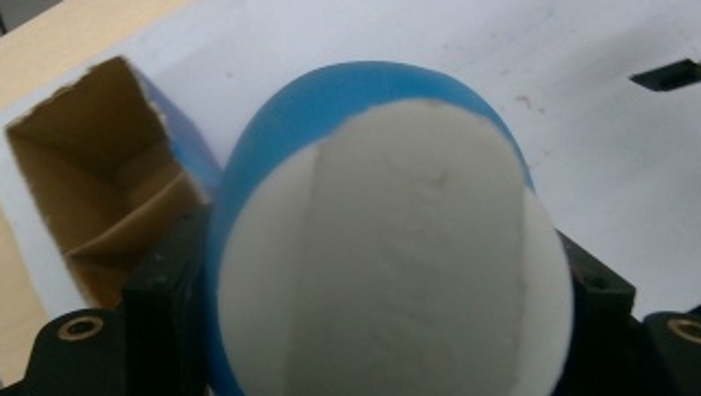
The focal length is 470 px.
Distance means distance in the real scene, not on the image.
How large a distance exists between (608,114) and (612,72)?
4.1 cm

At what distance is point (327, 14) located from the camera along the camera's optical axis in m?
0.49

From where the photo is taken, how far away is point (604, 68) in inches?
18.92

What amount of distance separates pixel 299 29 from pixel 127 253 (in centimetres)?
27.8

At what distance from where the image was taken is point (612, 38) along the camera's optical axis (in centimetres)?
48.4

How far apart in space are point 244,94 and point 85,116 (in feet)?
0.55

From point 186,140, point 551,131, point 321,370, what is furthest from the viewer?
point 551,131

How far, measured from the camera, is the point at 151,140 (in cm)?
44.4

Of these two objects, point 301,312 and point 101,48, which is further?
point 101,48

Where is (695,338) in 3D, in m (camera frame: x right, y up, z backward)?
(0.048, -0.020, -0.070)

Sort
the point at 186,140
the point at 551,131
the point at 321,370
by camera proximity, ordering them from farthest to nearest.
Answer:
the point at 551,131, the point at 186,140, the point at 321,370

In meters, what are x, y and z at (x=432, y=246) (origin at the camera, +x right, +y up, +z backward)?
(0.010, -0.006, -0.061)

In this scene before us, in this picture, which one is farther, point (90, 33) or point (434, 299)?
point (90, 33)

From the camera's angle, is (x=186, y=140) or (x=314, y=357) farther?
(x=186, y=140)

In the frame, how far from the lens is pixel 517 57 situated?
0.48 meters

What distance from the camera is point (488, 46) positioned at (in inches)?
19.03

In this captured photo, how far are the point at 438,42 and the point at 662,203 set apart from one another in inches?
10.22

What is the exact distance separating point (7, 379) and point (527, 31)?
63.7cm

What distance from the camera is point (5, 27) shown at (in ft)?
3.92

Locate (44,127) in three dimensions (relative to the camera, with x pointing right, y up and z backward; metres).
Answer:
(-0.220, 0.051, -0.321)

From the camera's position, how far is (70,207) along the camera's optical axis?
332 millimetres

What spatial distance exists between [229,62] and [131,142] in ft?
0.43

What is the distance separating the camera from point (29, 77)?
48.3 centimetres
